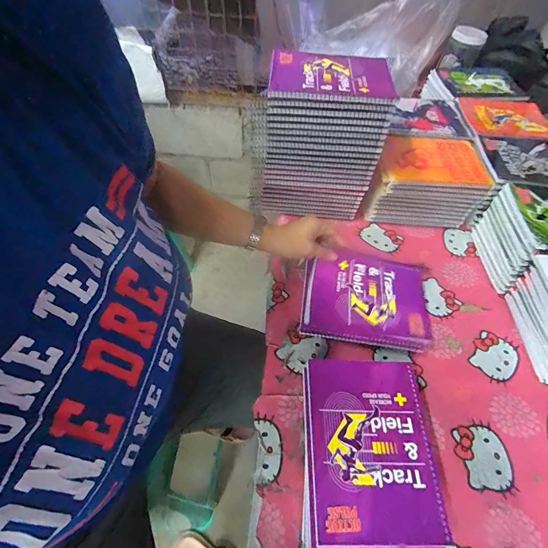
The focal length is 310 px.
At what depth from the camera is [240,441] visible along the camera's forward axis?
0.920 meters

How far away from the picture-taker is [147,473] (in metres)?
0.471

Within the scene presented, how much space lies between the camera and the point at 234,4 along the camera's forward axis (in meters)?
1.011

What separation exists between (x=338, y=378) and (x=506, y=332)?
34.1 cm

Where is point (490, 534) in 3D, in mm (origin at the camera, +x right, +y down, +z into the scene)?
(268, 321, 384)

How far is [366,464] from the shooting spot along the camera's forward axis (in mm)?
367

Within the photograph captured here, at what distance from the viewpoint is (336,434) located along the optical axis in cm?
38.4

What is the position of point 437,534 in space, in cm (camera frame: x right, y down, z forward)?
(17.5, 27.9, 33.3)

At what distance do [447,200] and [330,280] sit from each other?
0.980ft

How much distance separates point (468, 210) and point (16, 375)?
2.403 feet

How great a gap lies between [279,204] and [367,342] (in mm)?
330

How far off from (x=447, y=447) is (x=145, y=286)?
457mm

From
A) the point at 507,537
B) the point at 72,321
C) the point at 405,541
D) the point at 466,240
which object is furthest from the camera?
the point at 466,240

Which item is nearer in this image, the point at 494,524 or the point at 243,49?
the point at 494,524

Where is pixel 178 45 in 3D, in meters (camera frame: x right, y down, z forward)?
(-0.344, -0.823, 1.122)

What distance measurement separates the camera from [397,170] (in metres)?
0.602

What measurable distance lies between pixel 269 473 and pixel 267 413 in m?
0.073

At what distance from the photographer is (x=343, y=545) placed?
327 millimetres

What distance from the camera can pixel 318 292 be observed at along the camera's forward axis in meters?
0.529

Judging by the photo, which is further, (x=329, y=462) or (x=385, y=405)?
(x=385, y=405)

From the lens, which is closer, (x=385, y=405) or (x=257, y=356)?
(x=385, y=405)

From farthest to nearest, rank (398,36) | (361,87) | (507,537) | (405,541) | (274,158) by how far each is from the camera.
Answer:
(398,36) > (274,158) > (361,87) > (507,537) > (405,541)

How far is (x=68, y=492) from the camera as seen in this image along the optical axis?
198mm
